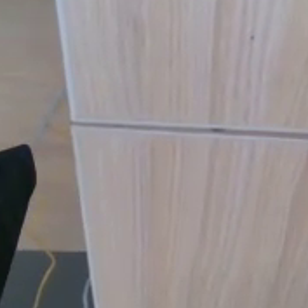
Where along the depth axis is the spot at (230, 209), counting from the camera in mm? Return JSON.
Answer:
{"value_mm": 430}
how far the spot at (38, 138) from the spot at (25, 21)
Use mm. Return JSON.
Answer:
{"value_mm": 243}
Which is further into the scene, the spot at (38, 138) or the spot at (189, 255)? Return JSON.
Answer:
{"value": "spot at (38, 138)"}
